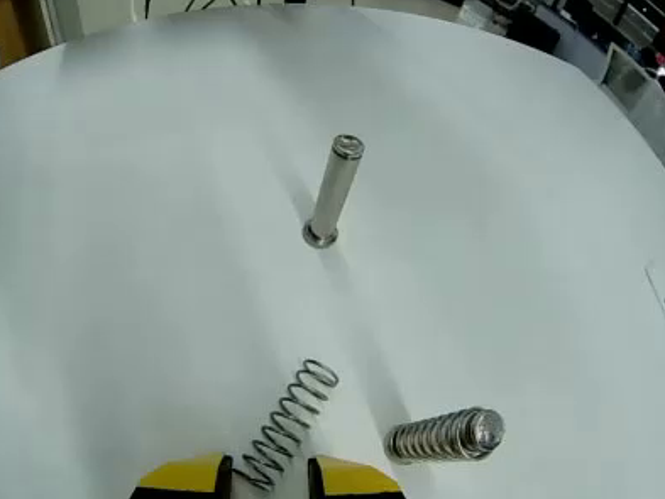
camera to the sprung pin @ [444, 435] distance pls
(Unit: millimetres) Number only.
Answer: 97
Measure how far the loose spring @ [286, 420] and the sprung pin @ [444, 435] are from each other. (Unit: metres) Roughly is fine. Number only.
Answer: 0.06
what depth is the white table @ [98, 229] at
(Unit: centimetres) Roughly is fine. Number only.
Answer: 15
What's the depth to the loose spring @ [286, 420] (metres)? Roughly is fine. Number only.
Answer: 0.13
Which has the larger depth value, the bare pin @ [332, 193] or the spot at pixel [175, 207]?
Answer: spot at pixel [175, 207]
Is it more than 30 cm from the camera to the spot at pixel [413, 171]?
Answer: Nope.
